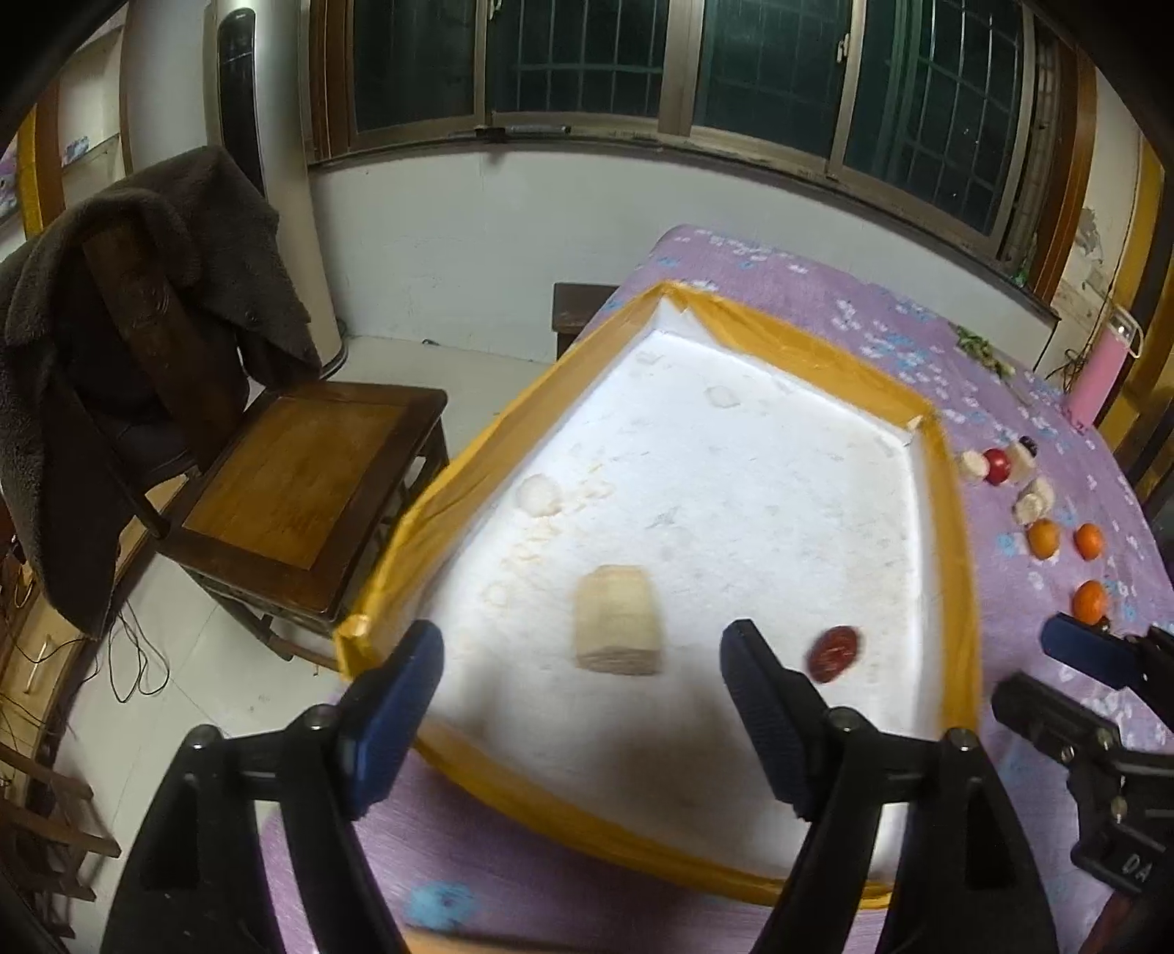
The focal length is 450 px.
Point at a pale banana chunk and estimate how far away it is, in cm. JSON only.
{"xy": [615, 621], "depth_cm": 14.2}
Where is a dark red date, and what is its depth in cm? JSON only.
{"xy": [835, 654], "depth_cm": 15.5}
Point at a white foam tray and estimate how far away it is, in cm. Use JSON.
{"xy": [734, 470], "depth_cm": 23.3}
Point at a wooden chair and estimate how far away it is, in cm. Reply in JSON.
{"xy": [294, 500], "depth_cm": 55.5}
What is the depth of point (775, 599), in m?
0.18
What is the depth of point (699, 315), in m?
0.30
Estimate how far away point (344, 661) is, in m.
0.11
